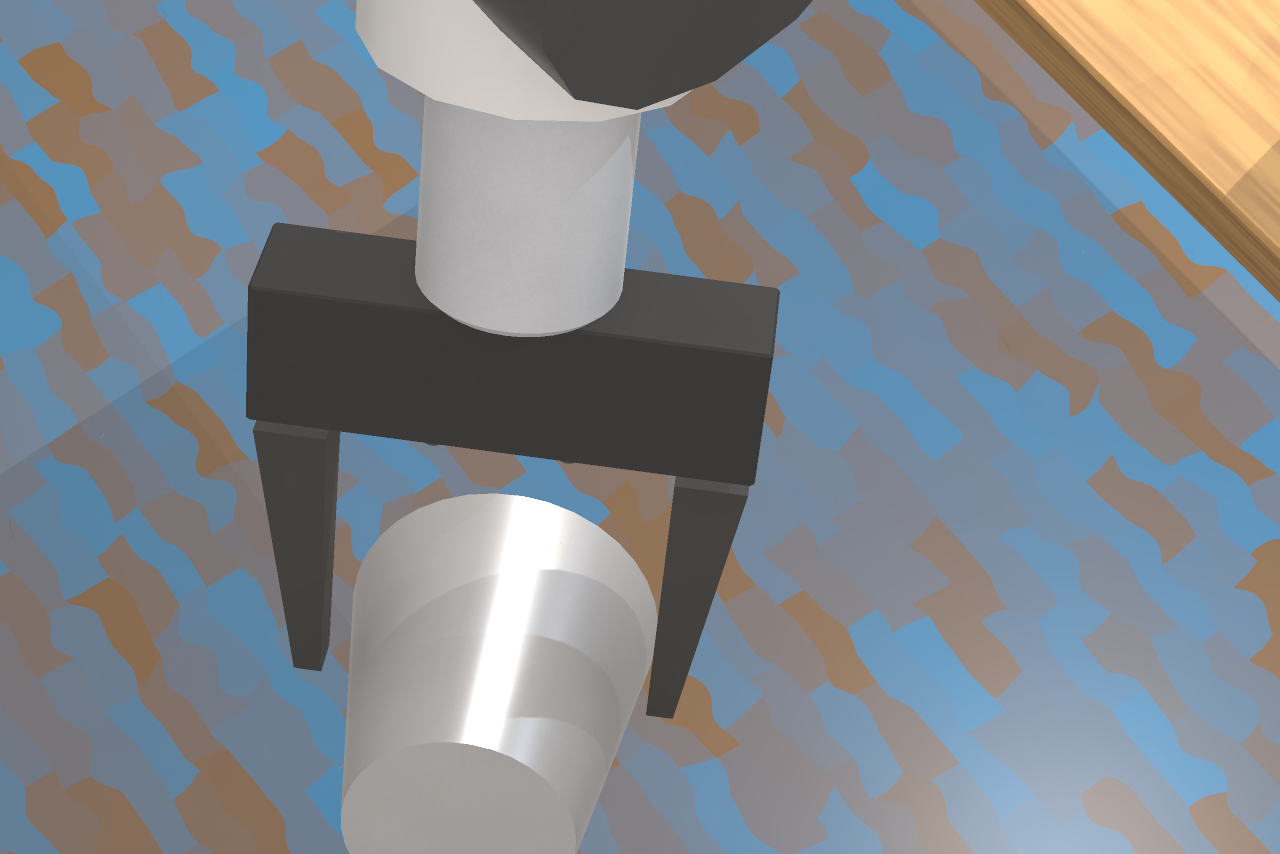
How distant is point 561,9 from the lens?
55.6cm

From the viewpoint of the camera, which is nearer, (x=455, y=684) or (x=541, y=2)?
(x=541, y=2)

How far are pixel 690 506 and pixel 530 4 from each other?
7.03 inches

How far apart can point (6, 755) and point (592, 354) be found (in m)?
1.335

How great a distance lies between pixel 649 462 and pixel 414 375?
6.2 cm

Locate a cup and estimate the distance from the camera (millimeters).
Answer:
(489, 678), 719 millimeters

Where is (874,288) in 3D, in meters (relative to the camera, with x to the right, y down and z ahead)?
(0.171, -0.101, 2.020)

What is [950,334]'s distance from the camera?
1.996m

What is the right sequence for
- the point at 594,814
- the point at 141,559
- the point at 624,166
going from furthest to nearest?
the point at 141,559 → the point at 594,814 → the point at 624,166

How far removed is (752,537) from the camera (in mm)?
1935

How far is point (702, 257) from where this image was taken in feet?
6.712

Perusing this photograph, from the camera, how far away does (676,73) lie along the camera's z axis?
0.604 meters

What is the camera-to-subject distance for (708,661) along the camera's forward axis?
1.894 meters

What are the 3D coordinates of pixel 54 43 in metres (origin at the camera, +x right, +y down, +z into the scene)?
(-0.464, -0.304, 2.195)

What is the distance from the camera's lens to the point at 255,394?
2.243 ft

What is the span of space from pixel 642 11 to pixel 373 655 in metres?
0.233

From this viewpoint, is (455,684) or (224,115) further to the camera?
(224,115)

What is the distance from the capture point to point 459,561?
75.1 centimetres
